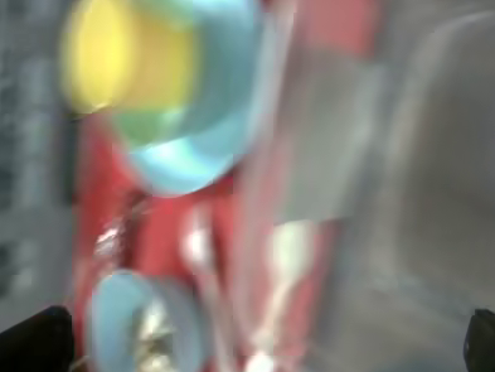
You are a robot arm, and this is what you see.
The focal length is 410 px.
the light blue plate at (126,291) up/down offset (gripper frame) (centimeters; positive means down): 17.5
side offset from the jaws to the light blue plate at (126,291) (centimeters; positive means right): -13.1
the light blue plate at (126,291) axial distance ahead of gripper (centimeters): 21.9
